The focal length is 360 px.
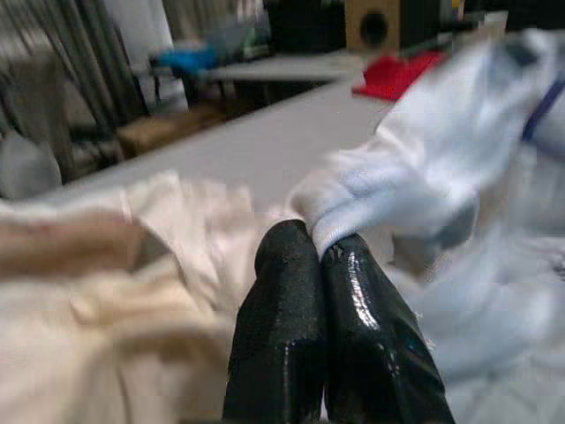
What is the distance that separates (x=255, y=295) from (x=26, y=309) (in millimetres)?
152

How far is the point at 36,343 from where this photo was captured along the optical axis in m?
0.15

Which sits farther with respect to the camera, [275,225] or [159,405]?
[159,405]

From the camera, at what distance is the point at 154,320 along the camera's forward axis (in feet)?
0.56

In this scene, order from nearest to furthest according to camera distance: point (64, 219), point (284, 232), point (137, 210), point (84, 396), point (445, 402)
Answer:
1. point (445, 402)
2. point (284, 232)
3. point (84, 396)
4. point (64, 219)
5. point (137, 210)

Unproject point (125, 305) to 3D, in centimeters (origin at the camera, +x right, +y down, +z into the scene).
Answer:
(-7.8, 4.5, 17.5)

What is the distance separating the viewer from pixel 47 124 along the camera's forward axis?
1041 millimetres

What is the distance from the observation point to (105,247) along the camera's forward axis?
8.49 inches

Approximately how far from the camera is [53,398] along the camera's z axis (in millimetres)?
135

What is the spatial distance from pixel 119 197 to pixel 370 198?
0.37 m

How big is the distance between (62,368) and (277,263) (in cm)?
12.7

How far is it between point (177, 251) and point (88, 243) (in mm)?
51

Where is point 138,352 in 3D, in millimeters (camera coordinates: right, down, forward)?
(-66, 63, 161)

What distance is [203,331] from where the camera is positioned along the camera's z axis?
16.8 centimetres

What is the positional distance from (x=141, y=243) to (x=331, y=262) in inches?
7.40

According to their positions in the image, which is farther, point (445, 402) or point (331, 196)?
point (331, 196)

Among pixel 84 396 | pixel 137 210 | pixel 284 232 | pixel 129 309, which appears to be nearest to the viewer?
pixel 284 232

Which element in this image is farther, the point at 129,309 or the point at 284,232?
the point at 129,309

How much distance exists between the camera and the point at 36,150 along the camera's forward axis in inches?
40.30

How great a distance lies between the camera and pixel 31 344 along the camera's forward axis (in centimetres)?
15.1

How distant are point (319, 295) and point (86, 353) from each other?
0.430 ft

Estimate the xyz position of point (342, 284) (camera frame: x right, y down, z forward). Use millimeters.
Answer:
(11, 13, 66)

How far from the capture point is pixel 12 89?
1083 mm
